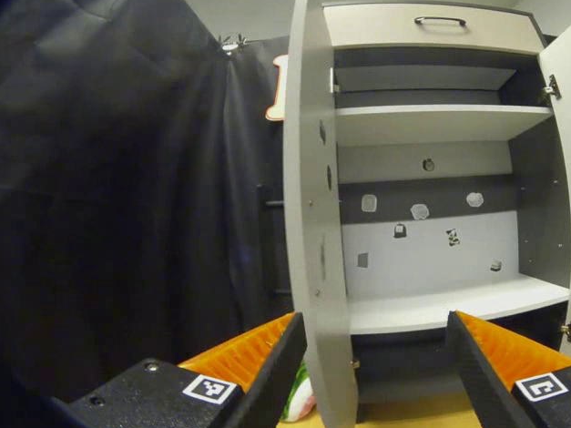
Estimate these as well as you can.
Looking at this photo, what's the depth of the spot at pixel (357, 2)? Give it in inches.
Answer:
18.4 in
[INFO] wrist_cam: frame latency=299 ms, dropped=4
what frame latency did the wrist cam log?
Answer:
299 ms
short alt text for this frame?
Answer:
Gripper facing an open cabinet
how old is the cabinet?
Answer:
Can't tell the cabinet's age from the photo.
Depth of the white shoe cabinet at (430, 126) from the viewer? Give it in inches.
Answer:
20.7 in
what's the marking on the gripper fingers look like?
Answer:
Each finger has a square black-and-white fiducial-style tag on it.
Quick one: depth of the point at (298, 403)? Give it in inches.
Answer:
21.9 in
